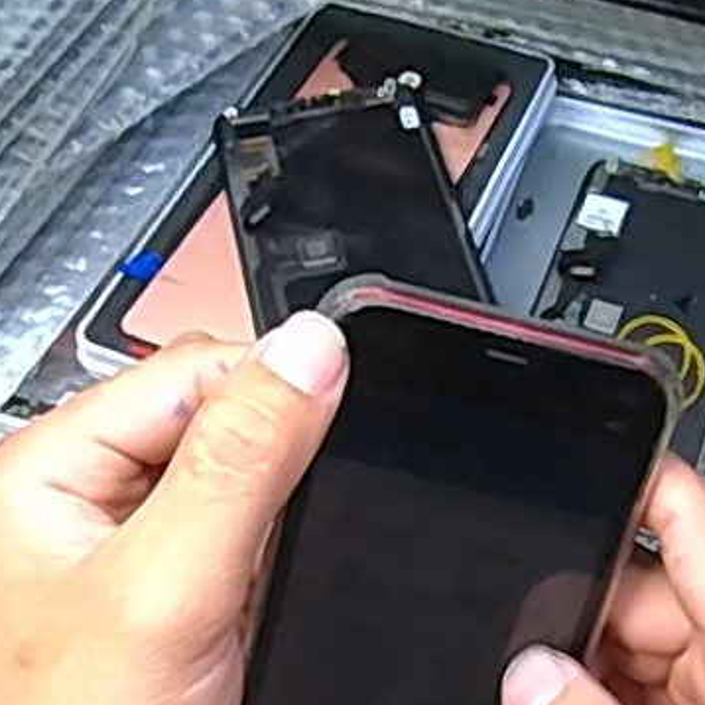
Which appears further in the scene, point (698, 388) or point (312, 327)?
point (698, 388)

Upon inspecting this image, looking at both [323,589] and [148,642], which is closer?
[148,642]

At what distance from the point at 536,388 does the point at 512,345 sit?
0.011 metres

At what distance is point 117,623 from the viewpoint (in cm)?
21.3

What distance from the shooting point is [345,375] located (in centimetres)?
23.6

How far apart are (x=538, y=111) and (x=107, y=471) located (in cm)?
23.9

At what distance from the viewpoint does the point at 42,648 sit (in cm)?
22.2

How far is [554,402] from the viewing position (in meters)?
0.241

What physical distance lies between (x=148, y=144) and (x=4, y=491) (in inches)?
7.93

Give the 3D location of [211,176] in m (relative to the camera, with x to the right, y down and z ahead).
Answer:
(-0.047, -0.060, 0.408)

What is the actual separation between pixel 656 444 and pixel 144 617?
10.8cm

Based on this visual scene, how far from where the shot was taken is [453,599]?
0.262m

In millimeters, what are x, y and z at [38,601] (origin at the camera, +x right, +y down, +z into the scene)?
(-58, 47, 228)

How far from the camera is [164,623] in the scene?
0.213 meters

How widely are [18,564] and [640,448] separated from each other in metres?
0.126

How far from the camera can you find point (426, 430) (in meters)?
0.248

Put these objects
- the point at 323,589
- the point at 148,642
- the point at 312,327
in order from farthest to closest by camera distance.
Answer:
the point at 323,589
the point at 312,327
the point at 148,642

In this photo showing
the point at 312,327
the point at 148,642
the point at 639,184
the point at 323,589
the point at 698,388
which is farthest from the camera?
the point at 639,184

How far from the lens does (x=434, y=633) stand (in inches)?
10.41

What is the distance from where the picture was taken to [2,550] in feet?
0.776

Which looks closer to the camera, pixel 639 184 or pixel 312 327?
pixel 312 327

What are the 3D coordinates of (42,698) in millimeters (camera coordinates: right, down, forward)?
(-55, 62, 218)

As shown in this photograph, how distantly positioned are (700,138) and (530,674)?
262 millimetres
